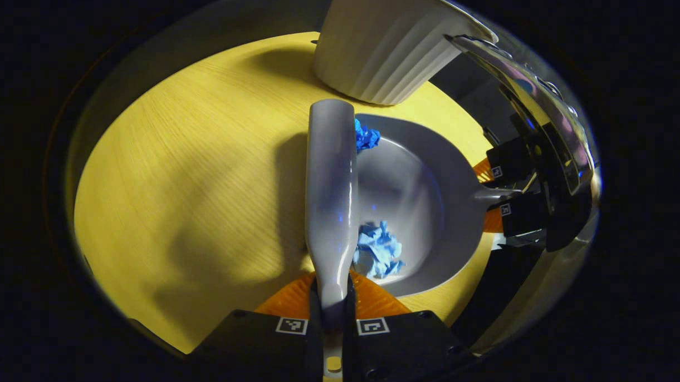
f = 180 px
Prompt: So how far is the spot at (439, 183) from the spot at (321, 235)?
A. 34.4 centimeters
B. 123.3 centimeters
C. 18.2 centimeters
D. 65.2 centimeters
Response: C

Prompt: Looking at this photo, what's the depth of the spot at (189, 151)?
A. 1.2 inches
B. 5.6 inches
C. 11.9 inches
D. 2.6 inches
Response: B

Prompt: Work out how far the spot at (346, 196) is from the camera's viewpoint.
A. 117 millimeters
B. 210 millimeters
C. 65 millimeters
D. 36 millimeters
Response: A

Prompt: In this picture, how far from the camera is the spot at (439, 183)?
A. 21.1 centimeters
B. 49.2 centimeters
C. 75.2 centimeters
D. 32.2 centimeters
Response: A

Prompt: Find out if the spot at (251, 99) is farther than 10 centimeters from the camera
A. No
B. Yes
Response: B

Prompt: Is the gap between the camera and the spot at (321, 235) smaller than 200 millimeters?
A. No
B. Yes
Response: B

